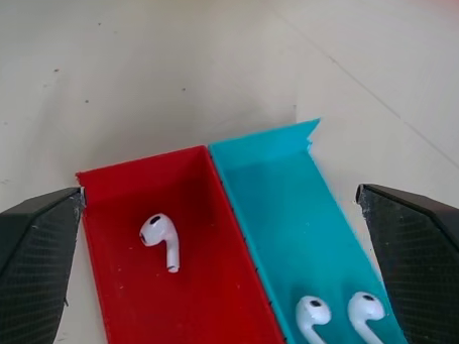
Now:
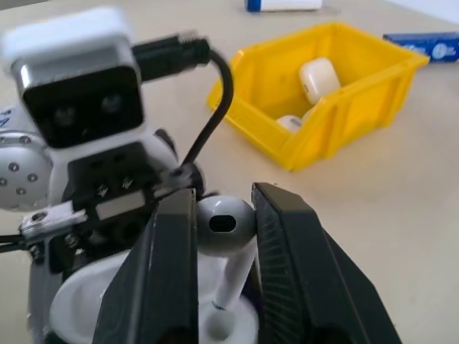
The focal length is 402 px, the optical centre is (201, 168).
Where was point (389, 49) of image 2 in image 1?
out of view
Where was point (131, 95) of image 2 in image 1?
out of view
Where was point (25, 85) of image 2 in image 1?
out of view
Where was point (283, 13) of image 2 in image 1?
out of view
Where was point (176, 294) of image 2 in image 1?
on the gripper
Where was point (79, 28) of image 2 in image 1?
out of view
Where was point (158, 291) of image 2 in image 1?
on the gripper
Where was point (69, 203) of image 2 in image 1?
out of view
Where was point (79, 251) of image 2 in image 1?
out of view
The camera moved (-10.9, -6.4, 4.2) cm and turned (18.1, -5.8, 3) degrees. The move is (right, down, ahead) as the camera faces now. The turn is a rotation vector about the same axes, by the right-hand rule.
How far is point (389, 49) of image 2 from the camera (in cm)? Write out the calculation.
In image 1: out of view, so can't triangulate
Estimated depth ≈ 42.2 cm
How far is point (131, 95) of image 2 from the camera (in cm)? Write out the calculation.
In image 1: out of view, so can't triangulate
Estimated depth ≈ 15.3 cm
